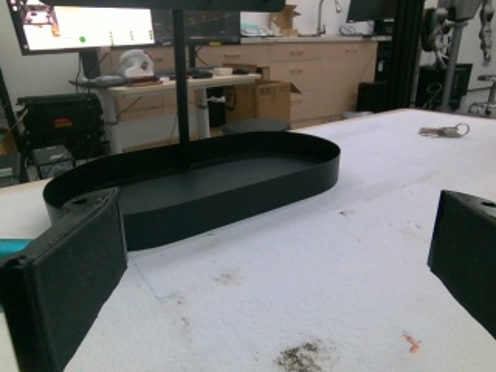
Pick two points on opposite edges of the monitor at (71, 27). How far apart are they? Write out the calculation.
Real span ≈ 57.8 cm
Endpoints: (14, 27), (151, 27)
Span in the image = 151 - 14 = 137 px
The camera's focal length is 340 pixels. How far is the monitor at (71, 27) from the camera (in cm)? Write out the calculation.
Distance from the camera = focal length × real span / span in the image = 340 × 57.8 / 137 = 143.4 cm
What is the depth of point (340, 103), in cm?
327.9
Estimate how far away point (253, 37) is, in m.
2.627
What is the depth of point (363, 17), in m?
3.108
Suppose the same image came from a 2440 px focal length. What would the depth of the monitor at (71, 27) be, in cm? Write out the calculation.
Distance from the camera = focal length × real span / span in the image = 2440 × 57.8 / 137 = 1029.4 cm
